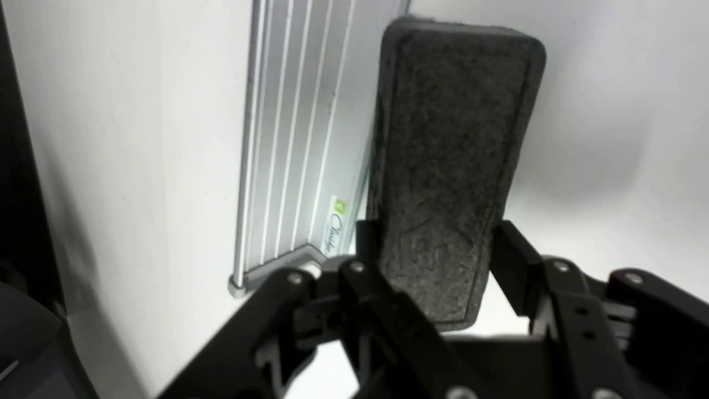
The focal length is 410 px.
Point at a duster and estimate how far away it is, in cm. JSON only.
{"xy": [449, 167], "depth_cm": 14.2}
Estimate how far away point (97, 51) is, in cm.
55.8
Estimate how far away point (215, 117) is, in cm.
36.7
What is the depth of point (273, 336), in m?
0.097
